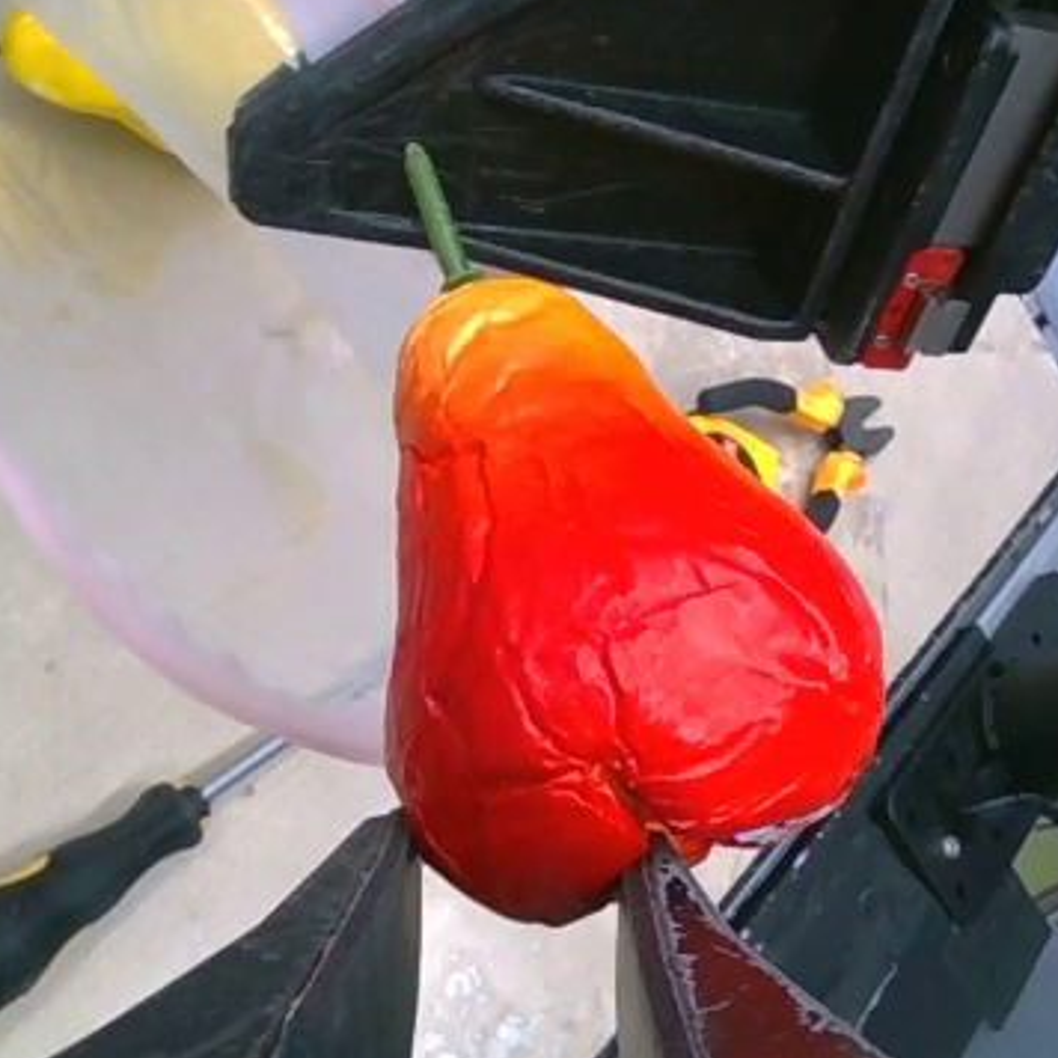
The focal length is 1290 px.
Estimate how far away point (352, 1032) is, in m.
0.10
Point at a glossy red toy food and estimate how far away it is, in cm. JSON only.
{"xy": [643, 637], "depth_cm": 12.8}
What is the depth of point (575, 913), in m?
0.13
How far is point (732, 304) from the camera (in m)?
0.18
